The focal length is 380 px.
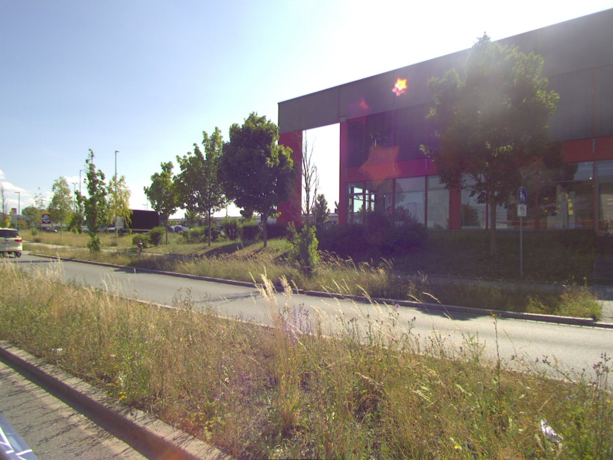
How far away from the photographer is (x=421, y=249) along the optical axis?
18.5 m

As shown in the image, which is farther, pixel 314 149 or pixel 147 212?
pixel 147 212

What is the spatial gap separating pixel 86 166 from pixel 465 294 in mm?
21402

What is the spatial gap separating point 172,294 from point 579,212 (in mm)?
20008

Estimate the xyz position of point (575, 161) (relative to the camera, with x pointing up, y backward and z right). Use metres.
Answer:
(3.36, -19.69, 13.59)

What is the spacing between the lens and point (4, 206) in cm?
3248

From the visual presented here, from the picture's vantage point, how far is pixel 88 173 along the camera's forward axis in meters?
21.6

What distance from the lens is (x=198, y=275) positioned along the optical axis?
14016mm

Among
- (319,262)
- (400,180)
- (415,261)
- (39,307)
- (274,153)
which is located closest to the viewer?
(39,307)

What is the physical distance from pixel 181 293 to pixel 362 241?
35.6 ft

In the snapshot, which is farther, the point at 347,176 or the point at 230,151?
the point at 347,176

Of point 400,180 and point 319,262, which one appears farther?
point 400,180

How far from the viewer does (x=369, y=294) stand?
32.3 ft

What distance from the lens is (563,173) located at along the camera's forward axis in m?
23.0

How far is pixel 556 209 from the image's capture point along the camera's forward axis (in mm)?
22867

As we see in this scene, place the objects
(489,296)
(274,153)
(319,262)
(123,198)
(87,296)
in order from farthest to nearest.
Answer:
(123,198), (274,153), (319,262), (489,296), (87,296)

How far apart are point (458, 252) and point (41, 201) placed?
56.4 m

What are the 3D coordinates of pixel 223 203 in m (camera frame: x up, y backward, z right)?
(1.81, -27.17, -5.95)

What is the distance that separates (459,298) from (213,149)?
21682 millimetres

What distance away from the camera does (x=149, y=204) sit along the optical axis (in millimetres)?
29102

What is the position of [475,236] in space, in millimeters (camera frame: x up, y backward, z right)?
(-324, -20015, 8703)

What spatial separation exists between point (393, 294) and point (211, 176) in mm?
19220

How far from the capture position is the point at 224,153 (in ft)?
75.3
